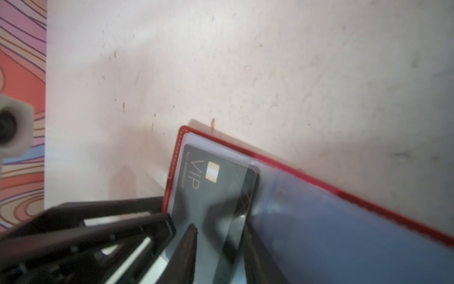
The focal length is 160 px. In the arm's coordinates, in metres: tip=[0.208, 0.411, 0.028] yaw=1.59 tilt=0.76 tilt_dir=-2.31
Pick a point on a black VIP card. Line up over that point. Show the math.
Black VIP card: at (216, 184)
Spot straight below the gripper: (220, 228)
Error right in the image ≈ -0.003 m
Error up in the image ≈ 0.025 m
Image right, in the arm's axes = (cos(yaw), sin(yaw)) = (cos(1.59), sin(1.59)) = (-0.019, 1.000)
Image up, in the arm's axes = (-sin(yaw), cos(yaw)) = (-1.000, -0.019)
Move = error right × image right + error up × image up = -0.003 × (-0.019, 1.000) + 0.025 × (-1.000, -0.019) = (-0.025, -0.003) m
Target = tip + move = (0.208, 0.411) + (-0.025, -0.003) = (0.183, 0.408) m
Length of the move = √((-0.025)² + (-0.003)²) = 0.025 m
Lined up to begin with (within 0.02 m)? 0.025 ≥ 0.02, so no
